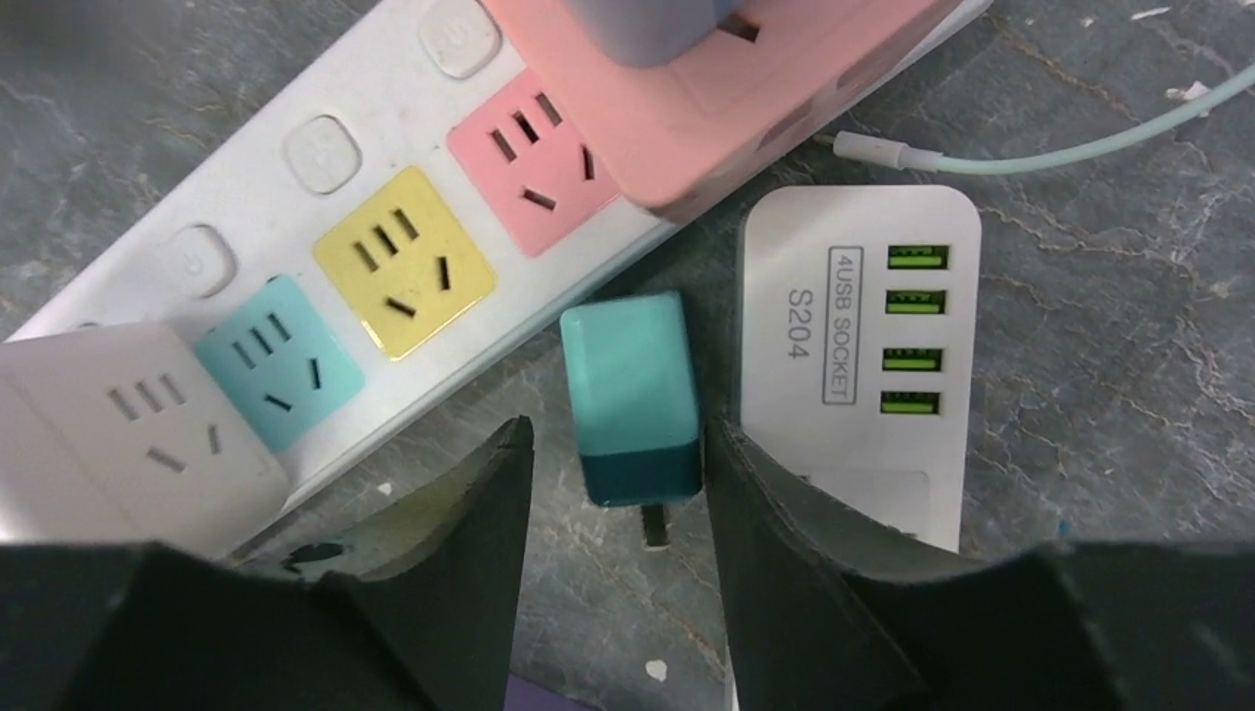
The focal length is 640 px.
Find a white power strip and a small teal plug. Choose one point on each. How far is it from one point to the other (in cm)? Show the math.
White power strip: pixel (179, 265), depth ~ 15.3 cm
Small teal plug: pixel (629, 393), depth ~ 13.6 cm
Gap across the image ~ 11.2 cm
Depth gap = 15.3 - 13.6 = 1.7 cm
Straight-line distance = sqrt(gap across the image**2 + depth gap**2) = sqrt(11.2**2 + 1.7**2) = 11.3 cm
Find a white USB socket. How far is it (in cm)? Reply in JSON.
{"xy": [860, 356], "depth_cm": 13.7}
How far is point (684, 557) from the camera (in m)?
0.18
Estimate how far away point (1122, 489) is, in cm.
16.6
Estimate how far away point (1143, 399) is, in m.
0.16
